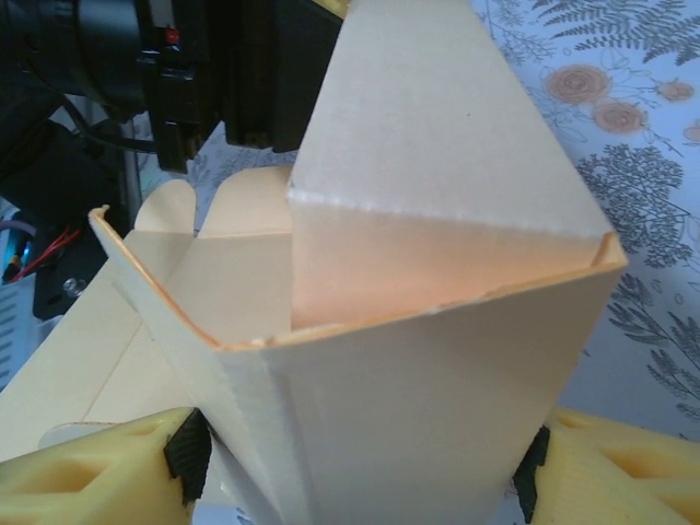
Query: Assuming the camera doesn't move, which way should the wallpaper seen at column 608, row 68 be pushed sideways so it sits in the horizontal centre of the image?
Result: left
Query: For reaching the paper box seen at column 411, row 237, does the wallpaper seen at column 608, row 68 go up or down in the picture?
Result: down
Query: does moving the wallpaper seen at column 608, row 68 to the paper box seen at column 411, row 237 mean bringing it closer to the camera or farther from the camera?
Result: closer
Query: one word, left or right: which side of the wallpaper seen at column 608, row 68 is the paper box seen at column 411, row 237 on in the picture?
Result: left
